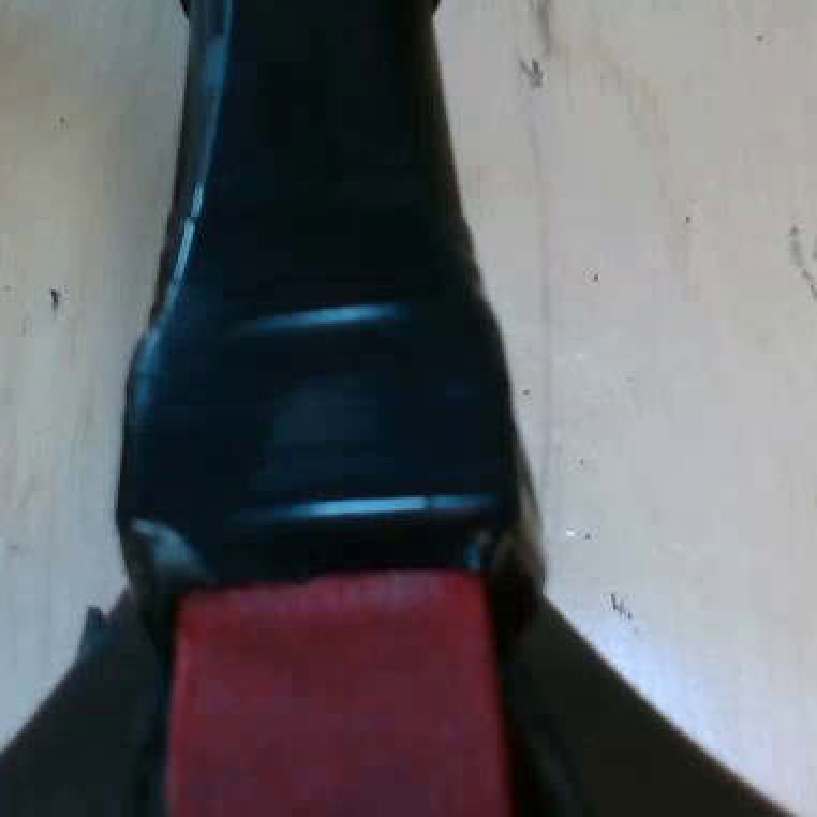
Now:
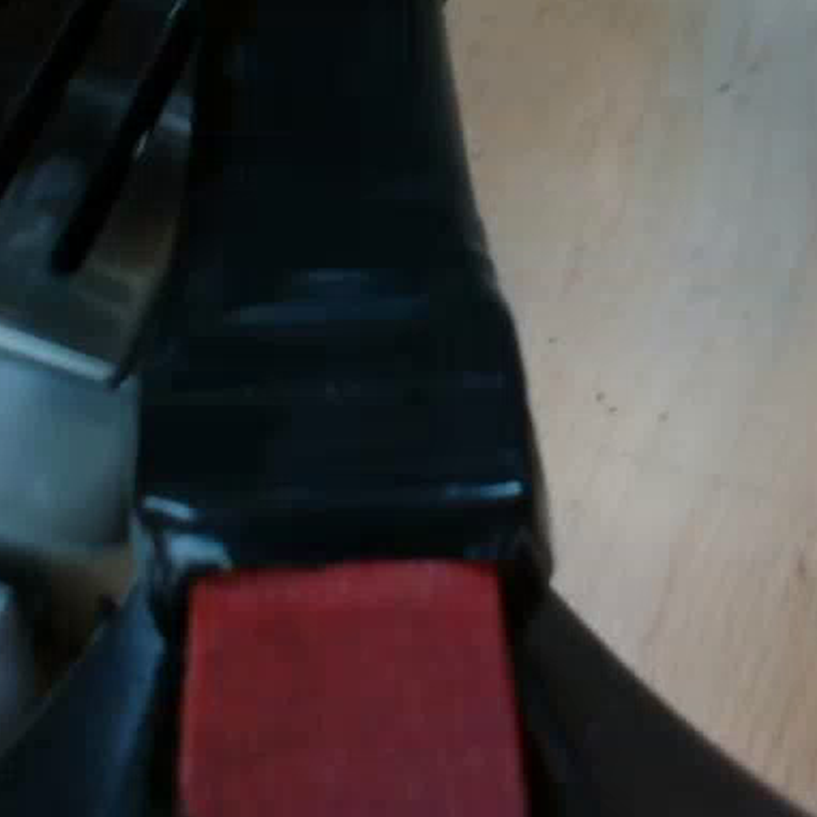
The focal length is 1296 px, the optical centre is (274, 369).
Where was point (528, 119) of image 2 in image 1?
out of view
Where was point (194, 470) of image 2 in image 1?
moved
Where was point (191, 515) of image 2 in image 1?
moved
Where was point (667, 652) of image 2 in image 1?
out of view
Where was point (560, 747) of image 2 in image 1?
on the gripper
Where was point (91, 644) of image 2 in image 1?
on the gripper
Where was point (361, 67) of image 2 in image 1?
moved
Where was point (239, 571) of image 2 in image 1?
moved
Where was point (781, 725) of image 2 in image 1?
out of view
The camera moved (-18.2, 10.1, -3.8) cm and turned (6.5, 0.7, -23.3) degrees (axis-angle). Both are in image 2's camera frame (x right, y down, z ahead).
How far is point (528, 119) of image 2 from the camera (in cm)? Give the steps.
Same point in image 1: out of view, so can't triangulate
Estimated depth ≈ 27.8 cm
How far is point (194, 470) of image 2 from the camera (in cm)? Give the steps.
Same point in image 1: it moved, so can't triangulate
Estimated depth ≈ 8.9 cm
